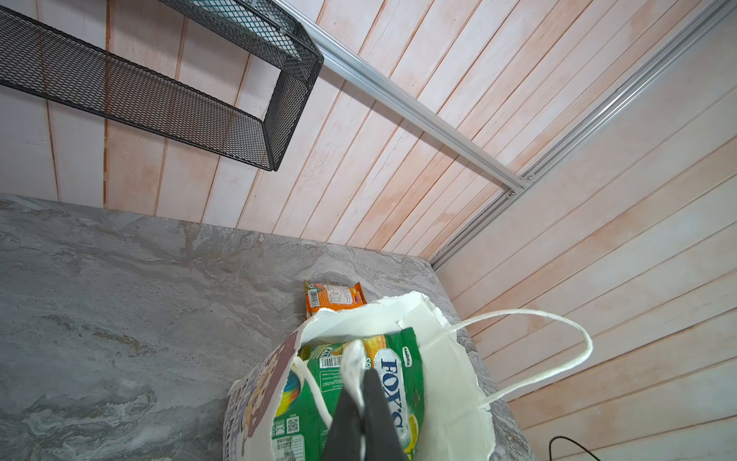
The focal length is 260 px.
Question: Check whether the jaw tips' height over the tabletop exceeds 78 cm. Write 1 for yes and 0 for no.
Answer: 0

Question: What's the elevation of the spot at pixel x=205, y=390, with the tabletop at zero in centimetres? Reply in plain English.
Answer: Relative to the tabletop, the height of the spot at pixel x=205, y=390 is 0.0 cm.

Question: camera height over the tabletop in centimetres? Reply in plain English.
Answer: The lens's height over the tabletop is 42.8 cm.

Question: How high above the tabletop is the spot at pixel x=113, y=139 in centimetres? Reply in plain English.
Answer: Measured up from the tabletop, the spot at pixel x=113, y=139 is at 12.7 cm.

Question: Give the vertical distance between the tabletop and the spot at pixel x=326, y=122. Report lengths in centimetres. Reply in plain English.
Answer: Relative to the tabletop, the height of the spot at pixel x=326, y=122 is 26.5 cm.

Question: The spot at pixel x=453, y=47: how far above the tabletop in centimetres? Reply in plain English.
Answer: Measured up from the tabletop, the spot at pixel x=453, y=47 is at 46.7 cm.

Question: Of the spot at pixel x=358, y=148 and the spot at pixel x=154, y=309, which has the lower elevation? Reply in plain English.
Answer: The one that's lower is the spot at pixel x=154, y=309.

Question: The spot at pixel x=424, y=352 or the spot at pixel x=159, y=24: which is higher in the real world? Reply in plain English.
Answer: Of the spot at pixel x=424, y=352 and the spot at pixel x=159, y=24, the spot at pixel x=159, y=24 is higher.

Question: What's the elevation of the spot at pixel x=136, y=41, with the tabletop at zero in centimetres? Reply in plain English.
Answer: The spot at pixel x=136, y=41 is 25.9 cm above the tabletop.

